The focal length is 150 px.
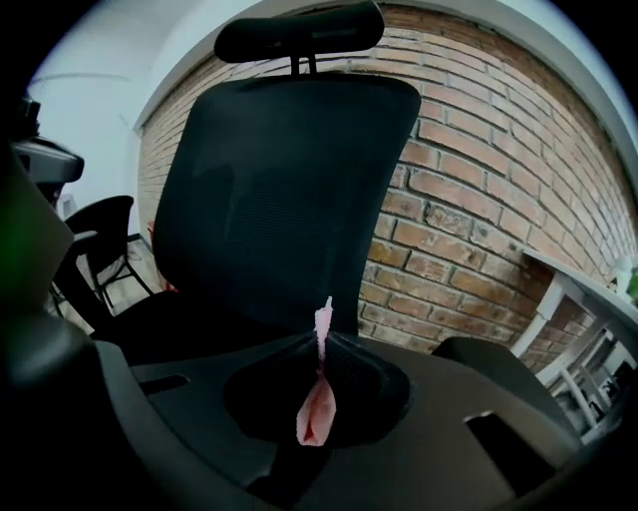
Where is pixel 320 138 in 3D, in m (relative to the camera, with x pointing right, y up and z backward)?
(0.000, 0.194, -0.213)

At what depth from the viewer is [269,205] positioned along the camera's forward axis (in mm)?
228

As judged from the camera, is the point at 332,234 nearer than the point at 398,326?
Yes

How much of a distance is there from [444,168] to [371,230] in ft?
0.842

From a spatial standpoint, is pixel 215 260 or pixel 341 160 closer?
pixel 341 160

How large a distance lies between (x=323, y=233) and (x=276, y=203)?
3.53 inches

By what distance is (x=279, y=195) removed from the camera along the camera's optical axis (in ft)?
0.737

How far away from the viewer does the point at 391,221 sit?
31.7cm

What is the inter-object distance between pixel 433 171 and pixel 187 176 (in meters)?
0.541

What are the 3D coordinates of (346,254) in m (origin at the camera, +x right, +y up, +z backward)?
(0.037, 0.002, -0.211)

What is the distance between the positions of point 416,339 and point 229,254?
0.523 m

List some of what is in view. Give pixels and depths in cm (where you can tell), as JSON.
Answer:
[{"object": "cloth", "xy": [319, 409]}, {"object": "backrest", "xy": [289, 190], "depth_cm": 22.2}]

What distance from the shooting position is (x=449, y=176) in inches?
9.77

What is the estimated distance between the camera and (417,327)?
357 millimetres

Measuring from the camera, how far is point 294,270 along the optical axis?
22.7cm

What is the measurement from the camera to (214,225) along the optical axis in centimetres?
24.4

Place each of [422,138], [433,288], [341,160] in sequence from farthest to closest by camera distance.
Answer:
1. [433,288]
2. [422,138]
3. [341,160]

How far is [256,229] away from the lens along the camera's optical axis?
23.3 cm
